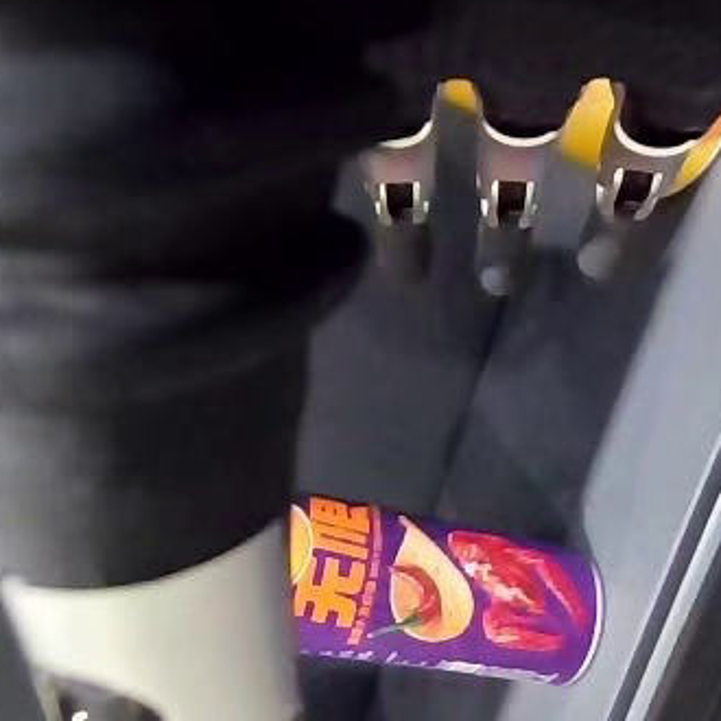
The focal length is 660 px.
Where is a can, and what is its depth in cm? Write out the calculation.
Location: (394, 588)
Edges: (434, 668), (451, 525)
Size in pixels = √((451 - 434)² + (668 - 525)²) = 144 px
Actual size ≈ 5.7 cm
Distance from the camera = focal length × actual size / size in pixels = 660 × 5.7 / 144 = 26.1 cm
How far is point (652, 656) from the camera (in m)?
0.257
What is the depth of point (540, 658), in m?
0.272
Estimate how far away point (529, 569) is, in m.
0.276
